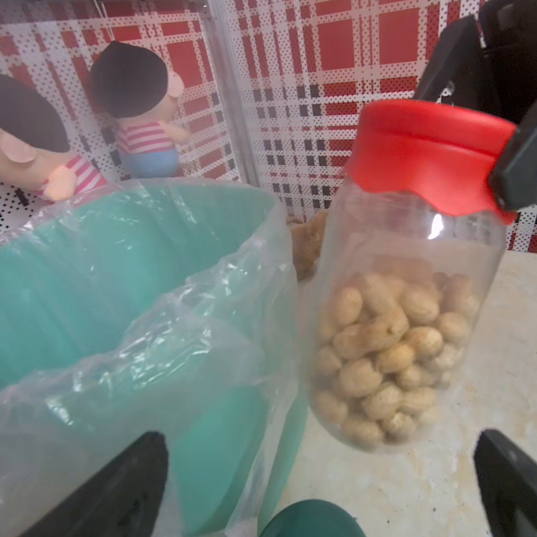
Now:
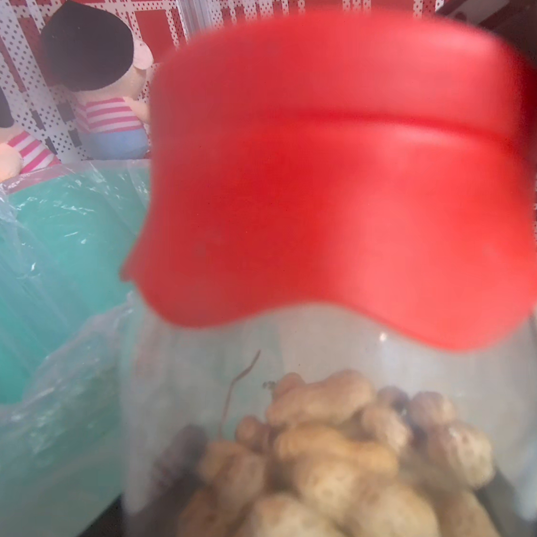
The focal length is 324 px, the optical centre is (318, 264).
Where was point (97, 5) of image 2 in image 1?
[134, 41]
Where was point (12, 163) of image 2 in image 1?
[70, 182]
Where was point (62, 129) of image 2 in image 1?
[105, 150]
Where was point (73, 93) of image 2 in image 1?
[115, 119]
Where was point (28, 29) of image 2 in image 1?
[79, 66]
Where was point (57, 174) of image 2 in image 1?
[110, 190]
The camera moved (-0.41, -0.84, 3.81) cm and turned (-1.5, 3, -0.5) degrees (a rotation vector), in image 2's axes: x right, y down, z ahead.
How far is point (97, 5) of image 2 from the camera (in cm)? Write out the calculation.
Same point in image 1: (134, 41)
Lens distortion: small, but non-square pixels can throw off triangulation
Depth: about 46.7 cm
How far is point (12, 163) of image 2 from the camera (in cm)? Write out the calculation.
Same point in image 1: (70, 182)
Lens distortion: small, but non-square pixels can throw off triangulation
Depth: about 32.4 cm
